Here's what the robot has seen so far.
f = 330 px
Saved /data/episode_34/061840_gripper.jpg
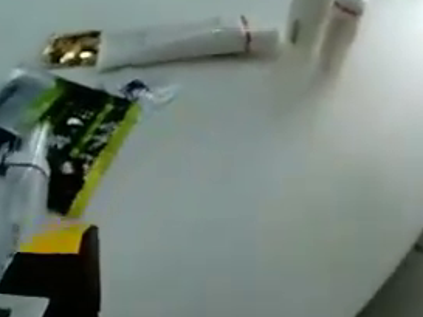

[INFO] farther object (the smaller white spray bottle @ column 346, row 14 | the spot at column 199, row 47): the spot at column 199, row 47
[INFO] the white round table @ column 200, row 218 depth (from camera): 22.8cm
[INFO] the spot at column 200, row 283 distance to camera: 20.1cm
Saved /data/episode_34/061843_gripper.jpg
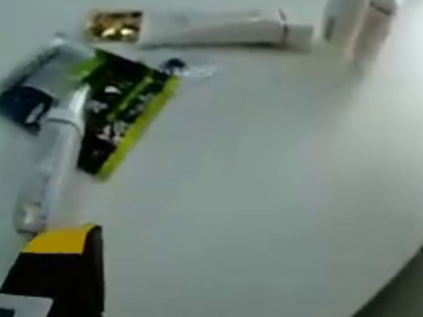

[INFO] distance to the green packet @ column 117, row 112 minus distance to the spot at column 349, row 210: 3.5cm
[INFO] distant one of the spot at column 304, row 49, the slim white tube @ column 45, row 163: the spot at column 304, row 49
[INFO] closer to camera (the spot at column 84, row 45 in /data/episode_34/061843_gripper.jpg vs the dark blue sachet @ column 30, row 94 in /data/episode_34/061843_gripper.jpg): the dark blue sachet @ column 30, row 94 in /data/episode_34/061843_gripper.jpg
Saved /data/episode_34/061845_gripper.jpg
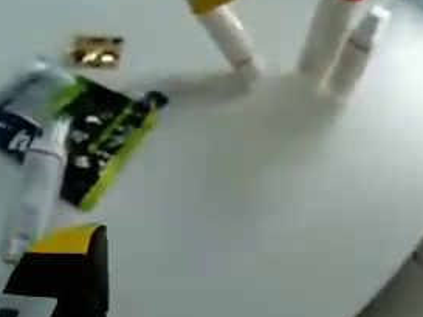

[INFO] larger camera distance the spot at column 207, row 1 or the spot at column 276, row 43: the spot at column 276, row 43
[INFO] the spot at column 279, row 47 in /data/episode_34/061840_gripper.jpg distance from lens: 34.9cm
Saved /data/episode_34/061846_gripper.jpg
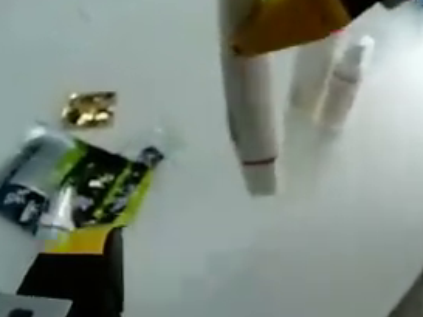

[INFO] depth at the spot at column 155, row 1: 57.1cm
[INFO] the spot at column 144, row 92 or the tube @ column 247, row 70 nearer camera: the tube @ column 247, row 70
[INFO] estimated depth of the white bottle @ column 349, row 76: 29.0cm
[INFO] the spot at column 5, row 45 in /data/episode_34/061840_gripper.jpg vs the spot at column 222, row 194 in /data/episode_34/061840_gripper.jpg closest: the spot at column 222, row 194 in /data/episode_34/061840_gripper.jpg
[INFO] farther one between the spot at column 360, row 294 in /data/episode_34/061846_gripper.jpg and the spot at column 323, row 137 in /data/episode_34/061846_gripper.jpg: the spot at column 323, row 137 in /data/episode_34/061846_gripper.jpg
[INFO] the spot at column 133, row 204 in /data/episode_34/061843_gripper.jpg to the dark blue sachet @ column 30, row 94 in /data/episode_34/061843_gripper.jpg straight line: 14.5cm
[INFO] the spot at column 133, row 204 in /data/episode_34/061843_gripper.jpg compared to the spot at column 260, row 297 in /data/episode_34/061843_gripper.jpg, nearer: the spot at column 260, row 297 in /data/episode_34/061843_gripper.jpg
